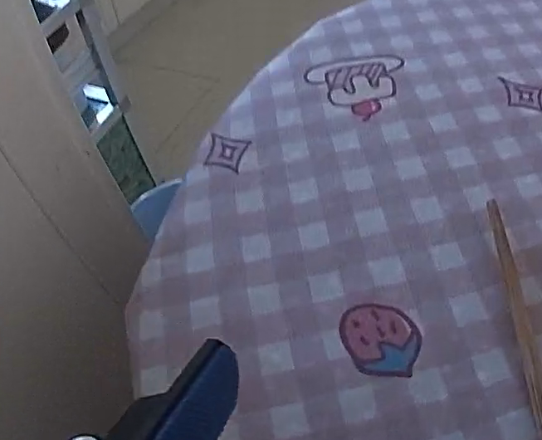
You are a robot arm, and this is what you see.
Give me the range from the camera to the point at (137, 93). Approx. 1.481 meters
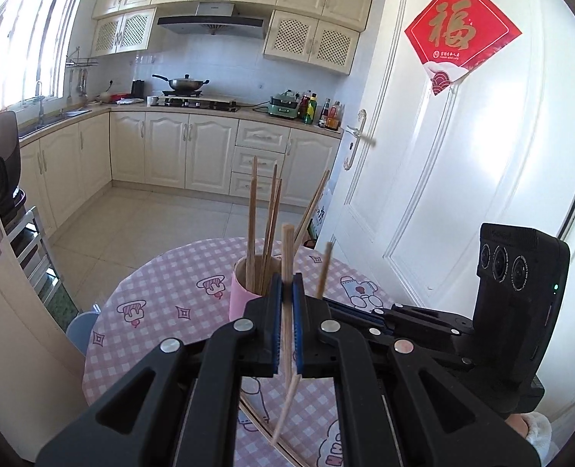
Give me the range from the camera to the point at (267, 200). Approx. 2.029 meters
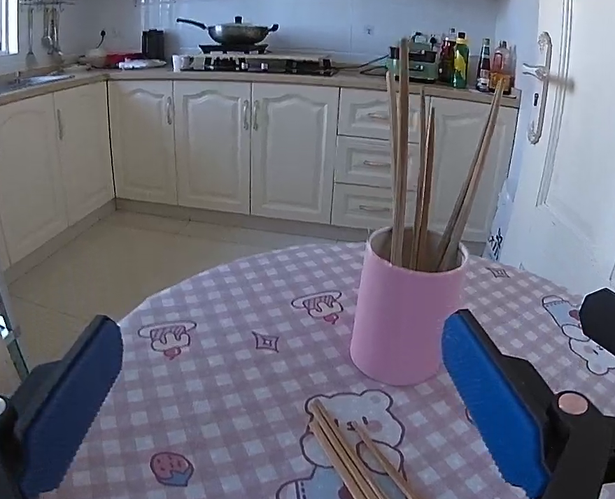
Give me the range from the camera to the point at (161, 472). Approx. 0.245 meters
